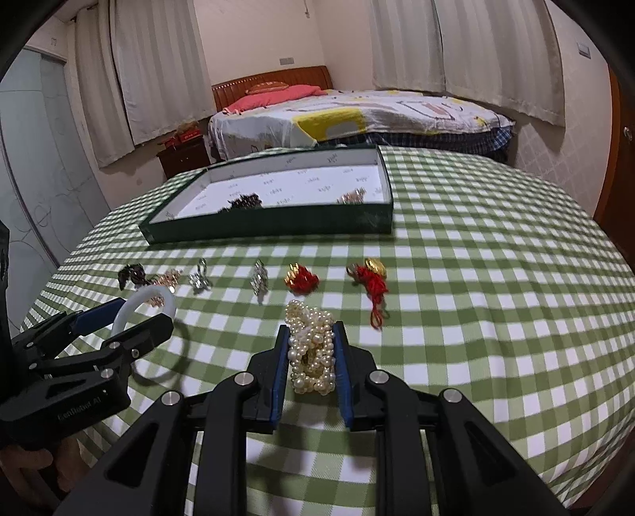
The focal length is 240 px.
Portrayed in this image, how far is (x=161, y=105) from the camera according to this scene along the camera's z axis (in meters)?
1.60

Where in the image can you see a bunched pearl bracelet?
(312, 349)

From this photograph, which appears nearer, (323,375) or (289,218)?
(323,375)

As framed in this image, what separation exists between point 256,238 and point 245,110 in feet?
6.61

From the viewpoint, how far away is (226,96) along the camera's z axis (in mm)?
1898

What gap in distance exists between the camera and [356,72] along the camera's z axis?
1.86 meters

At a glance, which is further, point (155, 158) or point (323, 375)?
point (155, 158)

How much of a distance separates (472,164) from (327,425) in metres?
0.48

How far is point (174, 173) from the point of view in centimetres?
186.9

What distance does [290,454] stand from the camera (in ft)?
0.33

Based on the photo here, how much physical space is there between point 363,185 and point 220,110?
8.014 feet

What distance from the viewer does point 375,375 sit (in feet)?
0.25

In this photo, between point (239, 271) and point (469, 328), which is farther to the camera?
point (239, 271)

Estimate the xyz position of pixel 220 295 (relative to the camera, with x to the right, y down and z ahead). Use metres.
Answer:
(-0.077, 0.020, 0.201)

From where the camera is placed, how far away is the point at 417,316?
15.5cm

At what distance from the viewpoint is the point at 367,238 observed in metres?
0.23

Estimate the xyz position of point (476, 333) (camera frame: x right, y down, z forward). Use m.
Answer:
(0.112, 0.041, 0.132)

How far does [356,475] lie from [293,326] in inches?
3.34
